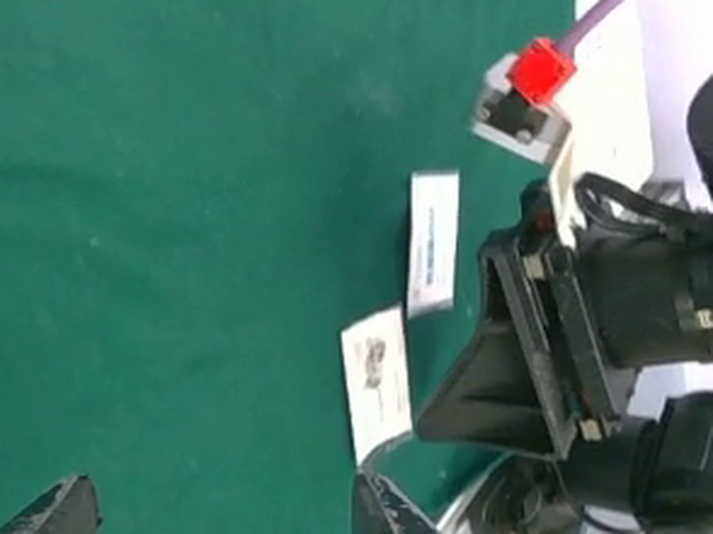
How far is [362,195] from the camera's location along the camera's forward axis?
0.44m

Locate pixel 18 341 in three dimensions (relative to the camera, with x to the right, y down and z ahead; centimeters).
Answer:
(-10.8, 2.3, 29.2)

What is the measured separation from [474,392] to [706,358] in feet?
0.33

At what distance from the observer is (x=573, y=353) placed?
1.262 feet

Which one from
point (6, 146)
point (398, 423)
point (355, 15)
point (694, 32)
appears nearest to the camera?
point (6, 146)

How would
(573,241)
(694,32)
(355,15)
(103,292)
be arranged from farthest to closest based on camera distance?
1. (694,32)
2. (355,15)
3. (573,241)
4. (103,292)

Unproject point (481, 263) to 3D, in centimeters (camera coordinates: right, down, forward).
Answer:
(4.9, -0.1, 38.7)

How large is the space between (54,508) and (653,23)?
0.71 meters

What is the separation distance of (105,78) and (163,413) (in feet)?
0.40

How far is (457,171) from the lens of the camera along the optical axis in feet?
1.68

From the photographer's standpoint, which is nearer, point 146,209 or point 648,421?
point 146,209

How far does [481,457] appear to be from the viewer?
22.06 inches

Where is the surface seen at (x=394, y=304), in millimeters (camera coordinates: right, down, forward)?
(18, 19, 470)

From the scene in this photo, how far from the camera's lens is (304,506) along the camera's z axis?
16.54 inches

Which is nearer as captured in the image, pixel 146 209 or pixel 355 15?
pixel 146 209

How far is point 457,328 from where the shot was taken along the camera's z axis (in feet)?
1.71

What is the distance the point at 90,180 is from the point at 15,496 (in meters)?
0.11

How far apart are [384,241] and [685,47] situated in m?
0.40

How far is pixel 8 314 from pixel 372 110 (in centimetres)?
21.4

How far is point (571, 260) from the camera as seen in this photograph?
1.226 feet

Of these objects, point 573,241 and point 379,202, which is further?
point 379,202

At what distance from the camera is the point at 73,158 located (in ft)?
1.01

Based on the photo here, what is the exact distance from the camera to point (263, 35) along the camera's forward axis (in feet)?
1.25
